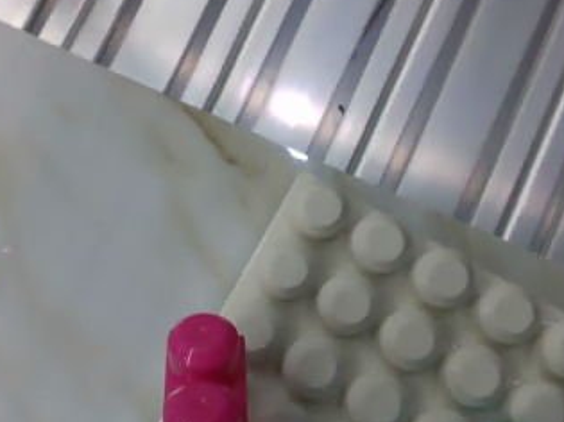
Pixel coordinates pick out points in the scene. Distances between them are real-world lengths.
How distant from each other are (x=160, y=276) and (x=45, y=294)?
0.056 metres

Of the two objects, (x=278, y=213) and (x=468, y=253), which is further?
(x=468, y=253)

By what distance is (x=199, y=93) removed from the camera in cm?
41.1

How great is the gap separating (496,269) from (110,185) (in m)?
0.195

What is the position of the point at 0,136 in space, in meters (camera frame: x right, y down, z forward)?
(-0.140, -0.037, 0.394)

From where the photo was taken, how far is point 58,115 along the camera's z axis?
399 mm

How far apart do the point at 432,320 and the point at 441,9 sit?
0.168 metres

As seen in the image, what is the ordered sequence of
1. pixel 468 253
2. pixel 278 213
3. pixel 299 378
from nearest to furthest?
pixel 299 378
pixel 278 213
pixel 468 253

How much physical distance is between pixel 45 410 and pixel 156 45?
0.190 m

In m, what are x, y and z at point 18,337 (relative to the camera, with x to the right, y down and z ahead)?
(-0.127, 0.061, 0.380)

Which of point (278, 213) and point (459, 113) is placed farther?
point (459, 113)

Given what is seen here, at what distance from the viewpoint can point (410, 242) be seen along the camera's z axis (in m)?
0.369

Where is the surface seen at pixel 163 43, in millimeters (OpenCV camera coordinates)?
(-61, -86, 413)

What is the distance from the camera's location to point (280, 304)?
362 millimetres

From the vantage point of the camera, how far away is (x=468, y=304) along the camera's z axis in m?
0.372

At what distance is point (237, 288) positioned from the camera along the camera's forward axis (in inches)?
14.61

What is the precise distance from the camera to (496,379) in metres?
0.359

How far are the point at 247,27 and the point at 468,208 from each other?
145mm

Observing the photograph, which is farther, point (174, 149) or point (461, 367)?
point (174, 149)

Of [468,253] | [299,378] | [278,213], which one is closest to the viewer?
[299,378]

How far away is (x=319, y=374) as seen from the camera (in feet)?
1.152

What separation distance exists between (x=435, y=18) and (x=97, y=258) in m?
0.213

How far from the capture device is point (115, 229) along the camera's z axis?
392 millimetres
